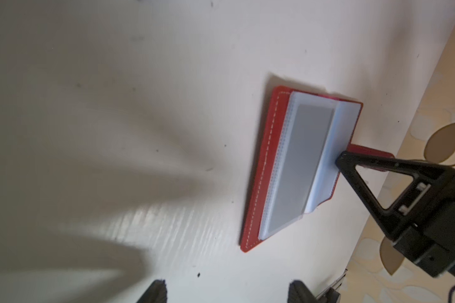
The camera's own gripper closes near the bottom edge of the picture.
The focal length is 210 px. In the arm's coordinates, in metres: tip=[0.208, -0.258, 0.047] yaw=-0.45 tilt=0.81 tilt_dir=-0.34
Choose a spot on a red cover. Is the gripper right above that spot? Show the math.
Red cover: pixel (281, 94)
Spot straight below the gripper: (187, 254)
Offset right in the image: about 0.053 m
Offset up in the image: about 0.076 m
Image right, in the arm's axes = (cos(yaw), sin(yaw)) = (cos(-0.45), sin(-0.45)) = (0.900, -0.435)
Image up, in the arm's axes = (-sin(yaw), cos(yaw)) = (0.435, 0.900)
Move = offset right * image right + offset up * image up = 0.053 * (0.900, -0.435) + 0.076 * (0.435, 0.900) = (0.081, 0.045) m
Target = tip + move = (0.208, -0.258) + (0.081, 0.045) = (0.289, -0.213) m
Length of the move = sqrt(0.081^2 + 0.045^2) = 0.093 m
Lined up (within 0.02 m)? 0.093 >= 0.02, so no
